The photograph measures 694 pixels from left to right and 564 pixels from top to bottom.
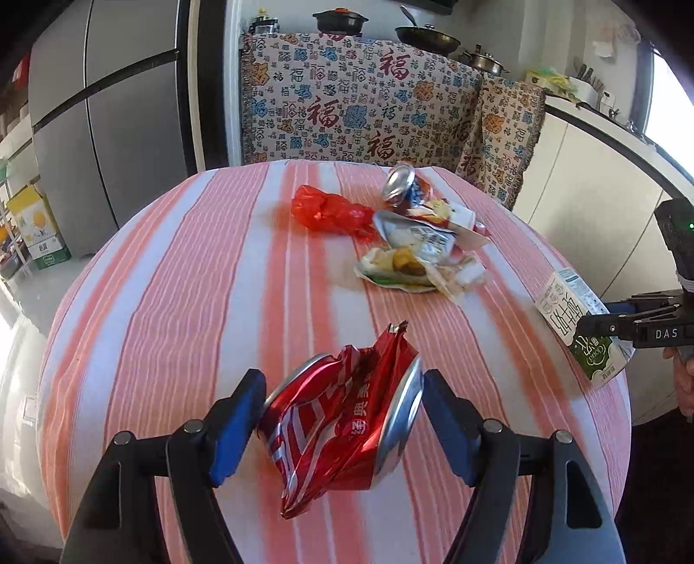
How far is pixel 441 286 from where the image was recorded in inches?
8.20

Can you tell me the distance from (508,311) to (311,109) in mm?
931

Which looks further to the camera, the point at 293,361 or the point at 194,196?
the point at 194,196

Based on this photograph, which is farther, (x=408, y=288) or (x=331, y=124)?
(x=331, y=124)

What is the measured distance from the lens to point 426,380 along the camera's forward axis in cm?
10.3

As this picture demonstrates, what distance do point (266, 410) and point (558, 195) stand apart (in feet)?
3.386

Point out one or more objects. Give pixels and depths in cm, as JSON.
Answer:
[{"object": "striped tablecloth", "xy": [182, 282], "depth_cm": 18.5}]

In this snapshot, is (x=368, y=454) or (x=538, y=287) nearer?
(x=368, y=454)

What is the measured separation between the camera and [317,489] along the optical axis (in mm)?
79

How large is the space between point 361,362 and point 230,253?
0.161m

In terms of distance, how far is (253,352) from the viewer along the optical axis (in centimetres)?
15.7

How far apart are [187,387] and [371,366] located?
111 mm

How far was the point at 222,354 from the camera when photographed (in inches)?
6.01

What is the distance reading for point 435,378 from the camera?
10.1 centimetres

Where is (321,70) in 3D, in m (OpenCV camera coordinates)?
(-0.078, -0.789, 0.664)

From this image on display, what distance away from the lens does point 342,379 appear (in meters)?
0.108

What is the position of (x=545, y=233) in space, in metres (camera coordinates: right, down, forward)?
(0.735, -0.240, 0.739)

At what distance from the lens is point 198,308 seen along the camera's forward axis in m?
0.172
